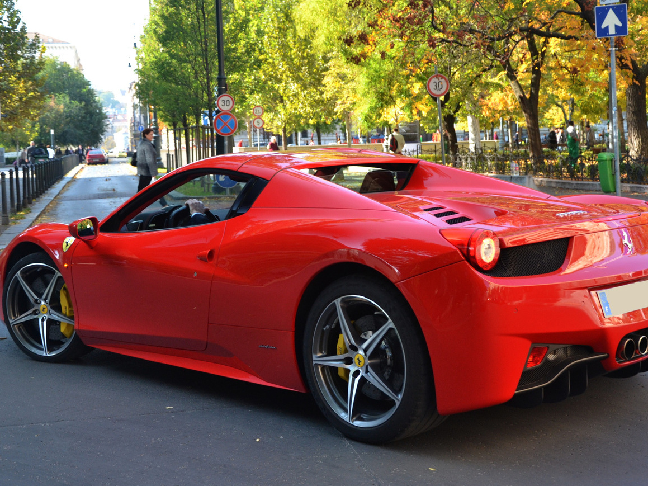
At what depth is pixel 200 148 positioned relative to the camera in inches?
1352

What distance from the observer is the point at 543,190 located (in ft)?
76.0

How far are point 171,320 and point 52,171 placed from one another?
104 feet

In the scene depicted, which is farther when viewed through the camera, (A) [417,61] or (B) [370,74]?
(B) [370,74]

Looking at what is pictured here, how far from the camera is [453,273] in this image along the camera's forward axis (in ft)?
10.4

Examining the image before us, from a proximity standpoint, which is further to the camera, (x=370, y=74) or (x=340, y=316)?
(x=370, y=74)

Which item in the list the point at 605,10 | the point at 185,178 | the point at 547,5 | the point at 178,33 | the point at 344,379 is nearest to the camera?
the point at 344,379

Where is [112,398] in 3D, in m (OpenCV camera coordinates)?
(-1.19, 0.88, 4.59)

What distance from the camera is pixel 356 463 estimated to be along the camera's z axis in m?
3.42

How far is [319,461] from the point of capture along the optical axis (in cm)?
347

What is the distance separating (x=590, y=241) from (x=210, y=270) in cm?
188

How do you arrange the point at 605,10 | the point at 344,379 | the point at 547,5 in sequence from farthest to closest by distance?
the point at 547,5 > the point at 605,10 > the point at 344,379

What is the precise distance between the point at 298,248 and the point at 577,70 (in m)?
21.5

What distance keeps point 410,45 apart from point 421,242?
19.2 m

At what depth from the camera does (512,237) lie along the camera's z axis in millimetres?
3235

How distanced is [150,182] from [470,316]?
18661mm

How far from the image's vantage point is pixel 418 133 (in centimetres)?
6822

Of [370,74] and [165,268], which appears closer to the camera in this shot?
[165,268]

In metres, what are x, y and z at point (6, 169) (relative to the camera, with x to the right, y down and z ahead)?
(-25.24, -5.83, 64.82)

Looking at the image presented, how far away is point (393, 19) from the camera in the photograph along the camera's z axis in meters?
20.1

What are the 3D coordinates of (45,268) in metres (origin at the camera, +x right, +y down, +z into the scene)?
(-1.84, 0.17, 5.38)

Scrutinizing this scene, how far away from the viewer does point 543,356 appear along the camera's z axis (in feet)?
10.6

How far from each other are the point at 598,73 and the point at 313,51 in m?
25.9
